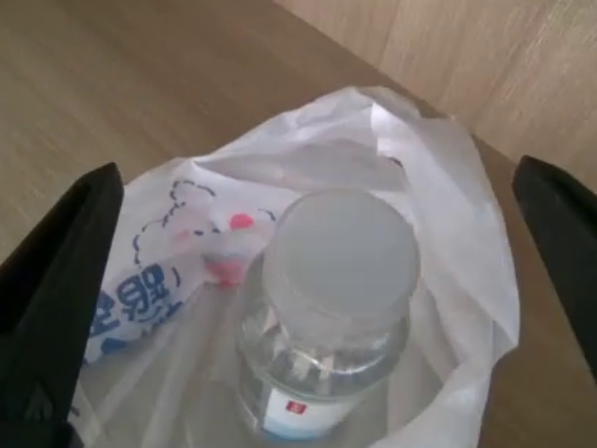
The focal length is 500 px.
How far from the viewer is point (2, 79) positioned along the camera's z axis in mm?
388

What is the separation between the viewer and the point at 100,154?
365 mm

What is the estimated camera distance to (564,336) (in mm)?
344

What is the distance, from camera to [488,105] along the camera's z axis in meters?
0.36

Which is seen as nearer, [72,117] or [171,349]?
[171,349]

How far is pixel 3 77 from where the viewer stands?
389 mm

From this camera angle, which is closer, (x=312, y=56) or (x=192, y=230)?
(x=192, y=230)

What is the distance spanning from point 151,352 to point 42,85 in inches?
9.65

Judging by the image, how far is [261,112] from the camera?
15.84 inches

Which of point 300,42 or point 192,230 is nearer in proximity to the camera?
point 192,230

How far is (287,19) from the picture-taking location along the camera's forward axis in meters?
0.45

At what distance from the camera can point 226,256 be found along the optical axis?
12.22 inches

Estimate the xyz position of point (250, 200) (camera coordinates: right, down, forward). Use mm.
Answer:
(-28, -14, 289)

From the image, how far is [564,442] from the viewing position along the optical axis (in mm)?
308

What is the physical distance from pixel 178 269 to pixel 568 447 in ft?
0.84

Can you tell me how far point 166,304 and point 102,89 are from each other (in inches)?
7.88

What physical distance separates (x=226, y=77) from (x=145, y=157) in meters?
0.10

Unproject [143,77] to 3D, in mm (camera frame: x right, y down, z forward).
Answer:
(-129, -122, 405)

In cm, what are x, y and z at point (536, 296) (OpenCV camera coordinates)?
(16.5, 5.0, 35.6)

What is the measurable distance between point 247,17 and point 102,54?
0.443 feet

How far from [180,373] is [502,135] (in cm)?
27.4
